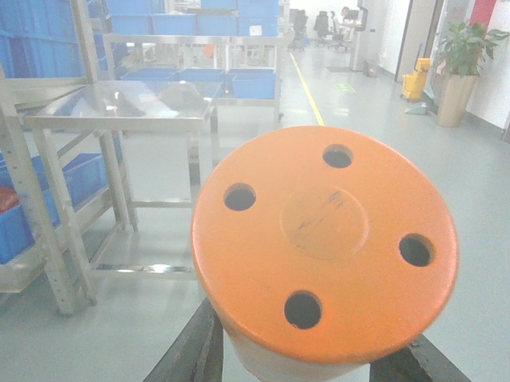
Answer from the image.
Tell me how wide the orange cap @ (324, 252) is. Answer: 5 cm
